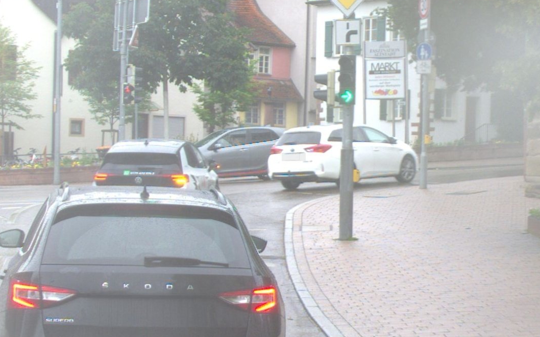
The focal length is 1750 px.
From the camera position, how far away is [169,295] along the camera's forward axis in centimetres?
978

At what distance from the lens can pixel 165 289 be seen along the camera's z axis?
976cm

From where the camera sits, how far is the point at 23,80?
63325 mm

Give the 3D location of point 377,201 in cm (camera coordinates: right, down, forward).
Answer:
(216, 65, 3492)

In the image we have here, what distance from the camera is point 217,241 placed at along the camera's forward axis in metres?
9.82

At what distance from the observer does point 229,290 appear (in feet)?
32.1

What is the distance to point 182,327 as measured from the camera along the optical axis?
32.1ft

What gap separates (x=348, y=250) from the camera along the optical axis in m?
26.9

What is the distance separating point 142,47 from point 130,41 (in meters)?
1.05

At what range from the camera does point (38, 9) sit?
67.4 m

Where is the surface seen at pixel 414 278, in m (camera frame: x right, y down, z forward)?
(1.84, 1.39, 22.25)

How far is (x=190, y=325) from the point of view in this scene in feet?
32.0

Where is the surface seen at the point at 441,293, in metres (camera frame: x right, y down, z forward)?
(2.00, 1.46, 20.33)

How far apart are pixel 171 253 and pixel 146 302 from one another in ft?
1.04
